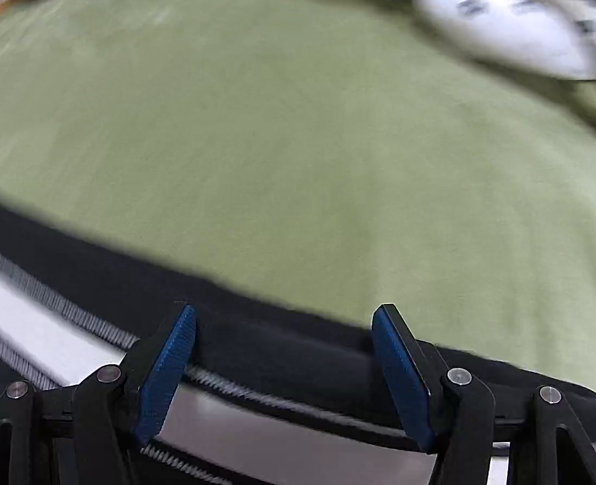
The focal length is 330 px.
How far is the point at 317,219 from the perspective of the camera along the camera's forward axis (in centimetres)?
18.7

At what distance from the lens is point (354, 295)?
6.47 inches

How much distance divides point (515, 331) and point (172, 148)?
242 millimetres

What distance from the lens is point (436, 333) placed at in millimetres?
156

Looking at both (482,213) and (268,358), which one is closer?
(268,358)

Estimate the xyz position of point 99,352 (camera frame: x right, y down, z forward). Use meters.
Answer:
(-0.084, 0.048, 0.119)

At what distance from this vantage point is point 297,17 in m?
0.355

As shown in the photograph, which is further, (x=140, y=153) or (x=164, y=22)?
(x=164, y=22)

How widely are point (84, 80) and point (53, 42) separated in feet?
0.612

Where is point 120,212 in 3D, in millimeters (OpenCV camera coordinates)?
(-103, -16, 174)

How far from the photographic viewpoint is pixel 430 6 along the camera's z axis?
1.111 ft

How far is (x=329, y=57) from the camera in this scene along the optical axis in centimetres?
29.6

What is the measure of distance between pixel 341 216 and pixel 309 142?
6.4 centimetres

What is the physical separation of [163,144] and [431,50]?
34.6 centimetres

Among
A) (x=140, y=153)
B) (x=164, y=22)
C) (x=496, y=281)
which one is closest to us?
(x=496, y=281)

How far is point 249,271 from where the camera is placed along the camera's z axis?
16.5cm

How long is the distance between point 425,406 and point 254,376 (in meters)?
0.066

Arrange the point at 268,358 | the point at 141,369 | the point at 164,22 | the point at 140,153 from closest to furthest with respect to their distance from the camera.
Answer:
the point at 141,369 → the point at 268,358 → the point at 140,153 → the point at 164,22

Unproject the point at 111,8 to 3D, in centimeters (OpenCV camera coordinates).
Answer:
(-29.9, -37.3, 37.9)

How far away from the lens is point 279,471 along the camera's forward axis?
4.05 inches

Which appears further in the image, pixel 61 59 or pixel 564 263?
pixel 61 59

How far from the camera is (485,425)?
0.057 meters

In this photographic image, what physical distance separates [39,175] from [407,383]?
9.83 inches
